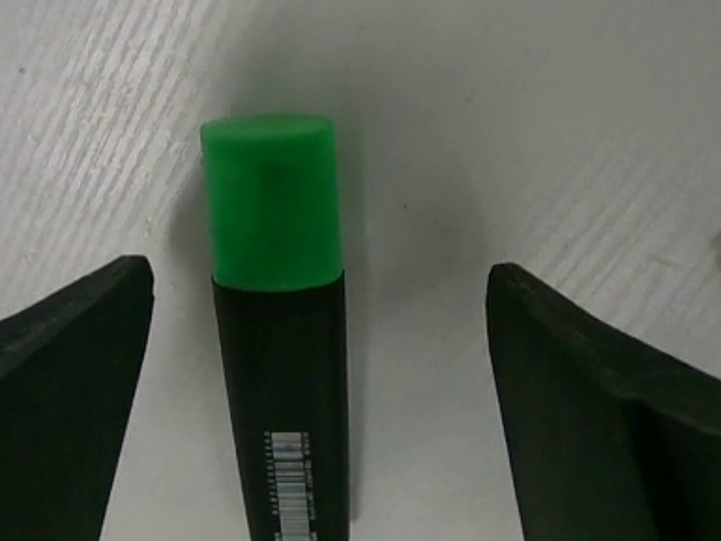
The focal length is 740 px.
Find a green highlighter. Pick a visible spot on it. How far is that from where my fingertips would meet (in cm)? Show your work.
Where the fingertips would meet: at (315, 275), depth ≈ 14.9 cm
Green highlighter: at (268, 165), depth ≈ 13.3 cm
Ahead = object depth - fingertip depth = 13.3 - 14.9 = -1.6 cm
Right of the fingertips ≈ -0.8 cm
Down from the fingertips ≈ -2.2 cm
Total distance = sqrt(ahead^2 + right^2 + down^2) = sqrt((-1.6)^2 + (-0.8)^2 + (-2.2)^2) = 2.8 cm
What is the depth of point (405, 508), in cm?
17.5
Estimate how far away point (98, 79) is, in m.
0.15
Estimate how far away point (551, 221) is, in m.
0.15
